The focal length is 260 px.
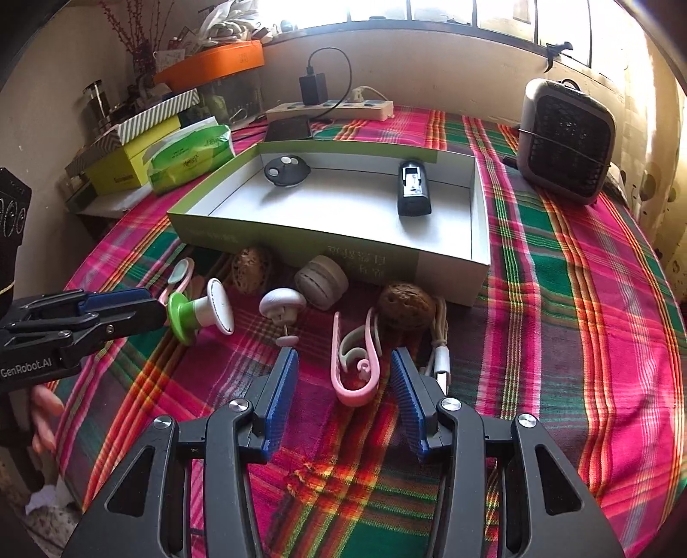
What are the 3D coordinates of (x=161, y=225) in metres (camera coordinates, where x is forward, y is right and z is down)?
(0.247, -0.208, -0.072)

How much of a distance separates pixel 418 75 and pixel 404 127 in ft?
0.720

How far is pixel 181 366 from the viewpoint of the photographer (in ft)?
0.447

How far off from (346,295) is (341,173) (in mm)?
154

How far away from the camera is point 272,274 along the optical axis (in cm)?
16.0

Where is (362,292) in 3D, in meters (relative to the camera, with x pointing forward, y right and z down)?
(0.159, 0.013, 0.003)

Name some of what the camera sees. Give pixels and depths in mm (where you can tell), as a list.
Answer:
- white cable (440, 352)
- pink ear hook (357, 359): 124 mm

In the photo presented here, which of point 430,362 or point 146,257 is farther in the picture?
point 146,257

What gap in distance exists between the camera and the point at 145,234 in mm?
243

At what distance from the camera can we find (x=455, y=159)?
0.208m

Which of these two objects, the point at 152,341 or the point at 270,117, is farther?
the point at 270,117

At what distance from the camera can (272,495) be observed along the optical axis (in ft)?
0.296

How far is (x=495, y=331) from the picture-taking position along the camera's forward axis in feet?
0.433

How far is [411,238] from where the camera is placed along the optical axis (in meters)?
0.184

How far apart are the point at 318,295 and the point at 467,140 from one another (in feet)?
1.175

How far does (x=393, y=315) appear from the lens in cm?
12.6

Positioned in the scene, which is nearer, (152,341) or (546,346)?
(546,346)
